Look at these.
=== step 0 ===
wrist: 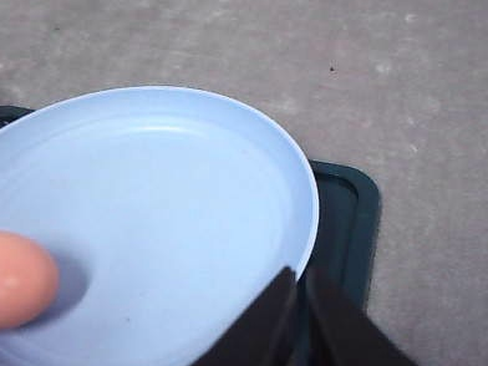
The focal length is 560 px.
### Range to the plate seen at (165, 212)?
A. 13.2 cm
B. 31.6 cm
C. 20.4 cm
B

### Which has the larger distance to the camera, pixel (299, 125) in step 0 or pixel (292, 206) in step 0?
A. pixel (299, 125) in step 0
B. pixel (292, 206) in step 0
A

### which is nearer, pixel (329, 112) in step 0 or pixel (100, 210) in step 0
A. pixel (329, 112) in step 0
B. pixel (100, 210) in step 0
B

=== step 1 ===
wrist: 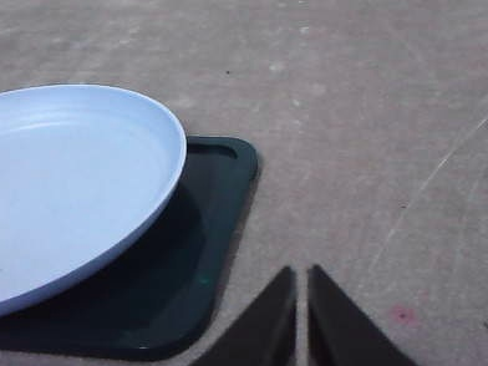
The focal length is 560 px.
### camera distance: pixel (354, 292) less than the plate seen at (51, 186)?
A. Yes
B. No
A

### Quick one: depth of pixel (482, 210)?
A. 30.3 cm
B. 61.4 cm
A

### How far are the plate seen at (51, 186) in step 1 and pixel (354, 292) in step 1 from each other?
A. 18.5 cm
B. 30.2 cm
A

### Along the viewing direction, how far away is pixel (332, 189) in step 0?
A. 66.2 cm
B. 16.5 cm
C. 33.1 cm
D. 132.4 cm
C

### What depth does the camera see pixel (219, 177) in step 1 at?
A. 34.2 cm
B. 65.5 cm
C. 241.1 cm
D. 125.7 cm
A

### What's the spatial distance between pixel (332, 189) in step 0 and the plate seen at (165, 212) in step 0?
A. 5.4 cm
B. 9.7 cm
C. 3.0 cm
B

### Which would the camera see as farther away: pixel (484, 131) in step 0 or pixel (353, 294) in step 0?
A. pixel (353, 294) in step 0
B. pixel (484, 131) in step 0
B

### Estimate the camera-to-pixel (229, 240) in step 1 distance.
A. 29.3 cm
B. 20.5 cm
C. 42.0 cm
A

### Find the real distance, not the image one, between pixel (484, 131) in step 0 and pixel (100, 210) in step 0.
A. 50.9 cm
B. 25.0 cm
B

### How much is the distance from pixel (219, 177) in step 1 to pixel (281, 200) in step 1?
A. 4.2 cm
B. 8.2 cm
A

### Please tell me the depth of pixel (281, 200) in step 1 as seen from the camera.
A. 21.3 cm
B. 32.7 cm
B

